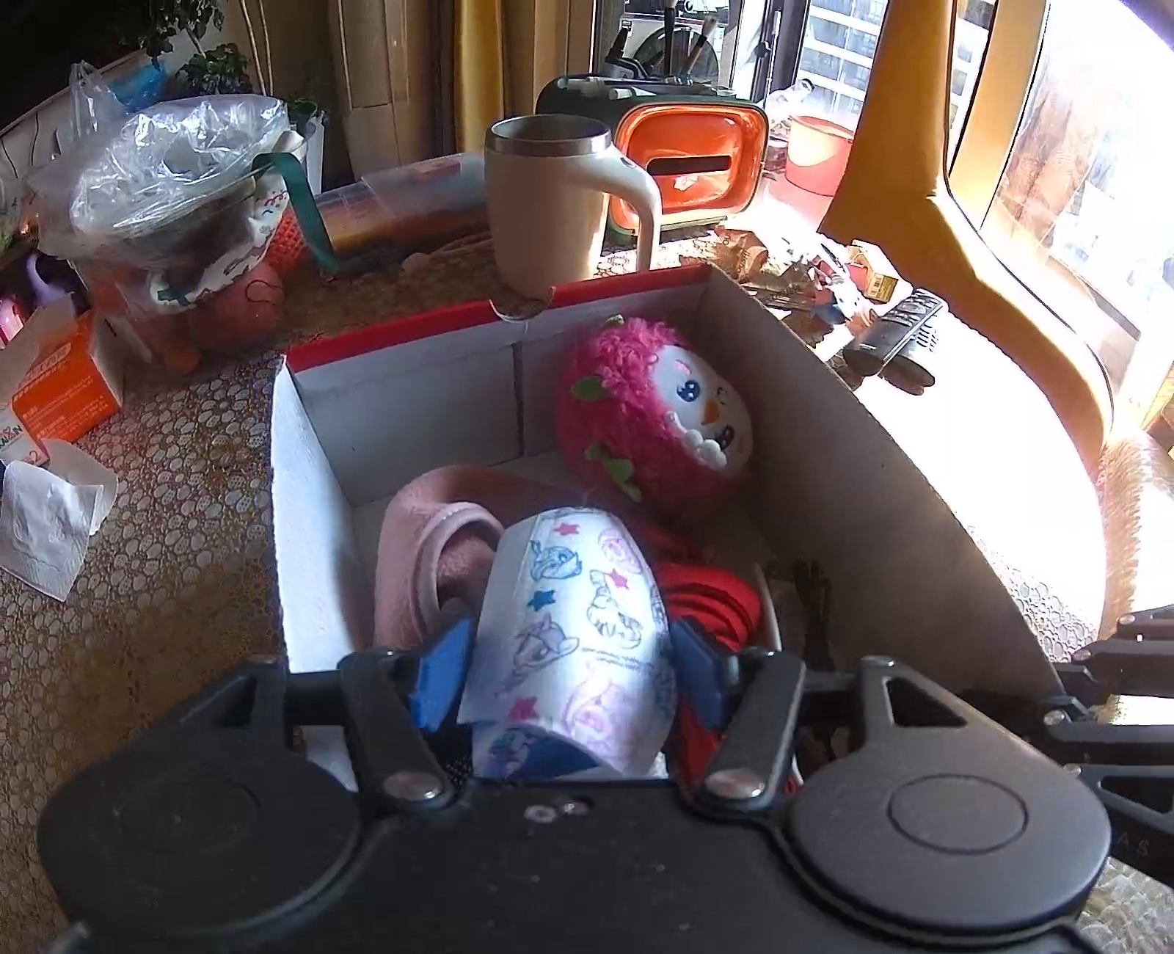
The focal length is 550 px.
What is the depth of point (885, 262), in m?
0.443
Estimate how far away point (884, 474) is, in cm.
18.7
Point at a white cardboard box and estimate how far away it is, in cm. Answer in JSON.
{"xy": [381, 405], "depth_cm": 23.5}
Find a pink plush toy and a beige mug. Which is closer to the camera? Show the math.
Pink plush toy: at (650, 422), depth ≈ 20.8 cm
Beige mug: at (552, 170), depth ≈ 31.4 cm
Comparison: 20.8 < 31.4
Closer to the camera: pink plush toy
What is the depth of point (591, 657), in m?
0.123
